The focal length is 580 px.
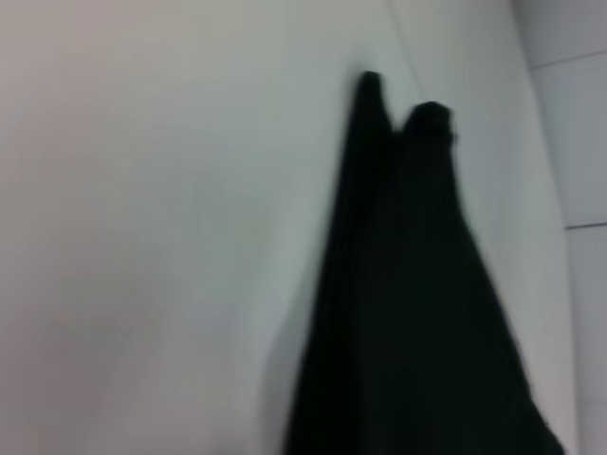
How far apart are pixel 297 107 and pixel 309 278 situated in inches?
2.86

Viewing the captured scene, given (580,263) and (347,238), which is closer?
(347,238)

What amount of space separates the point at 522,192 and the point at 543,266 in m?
0.140

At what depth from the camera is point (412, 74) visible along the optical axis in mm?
395

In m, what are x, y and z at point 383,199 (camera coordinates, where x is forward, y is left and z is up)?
(0.309, -0.046, 0.017)

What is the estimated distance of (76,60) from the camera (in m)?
0.146

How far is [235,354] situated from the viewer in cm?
18.6

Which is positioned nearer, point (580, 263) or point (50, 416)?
point (50, 416)

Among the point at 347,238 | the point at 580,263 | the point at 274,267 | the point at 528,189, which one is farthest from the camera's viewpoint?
the point at 580,263

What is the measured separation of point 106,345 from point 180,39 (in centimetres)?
9.7

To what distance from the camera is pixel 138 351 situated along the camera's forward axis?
0.150 metres

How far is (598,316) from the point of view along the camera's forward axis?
3.434ft

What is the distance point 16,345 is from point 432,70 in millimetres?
385

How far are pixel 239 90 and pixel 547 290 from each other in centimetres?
75.0

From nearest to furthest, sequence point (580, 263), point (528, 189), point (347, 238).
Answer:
point (347, 238)
point (528, 189)
point (580, 263)

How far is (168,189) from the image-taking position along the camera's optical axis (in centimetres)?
16.8

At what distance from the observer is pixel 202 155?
0.604ft

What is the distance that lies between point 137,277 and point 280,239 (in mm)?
76

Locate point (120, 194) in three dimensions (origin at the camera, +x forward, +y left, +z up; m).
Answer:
(0.152, 0.046, 0.009)

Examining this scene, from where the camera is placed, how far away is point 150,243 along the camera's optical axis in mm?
159

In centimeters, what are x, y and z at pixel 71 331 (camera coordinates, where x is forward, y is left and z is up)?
(13.4, 5.2, -2.3)

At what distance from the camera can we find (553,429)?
74.1 centimetres

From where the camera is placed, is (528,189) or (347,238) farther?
(528,189)
